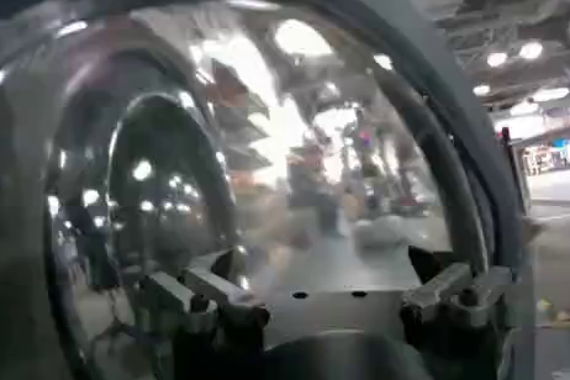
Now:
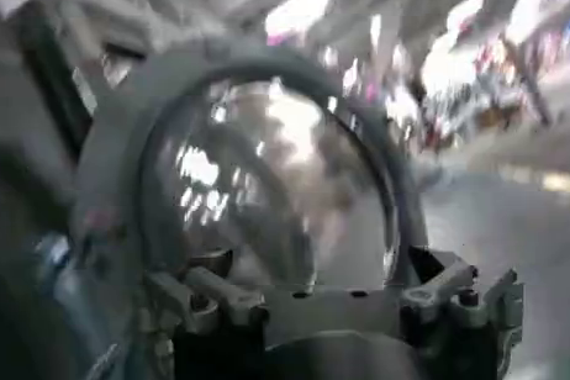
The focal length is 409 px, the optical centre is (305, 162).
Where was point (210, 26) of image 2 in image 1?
[221, 20]
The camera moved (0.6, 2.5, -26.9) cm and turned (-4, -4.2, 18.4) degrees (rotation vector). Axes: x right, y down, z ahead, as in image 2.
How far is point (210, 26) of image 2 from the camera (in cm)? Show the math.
Same point in image 1: (221, 20)
Lens distortion: small
Corrected for the turn = (221, 20) rotated by (4, 4.2, -18.4) degrees = (205, 20)
Parallax in y = 20 - 26 = -6 px, too small to triangulate
Depth: about 513.3 cm
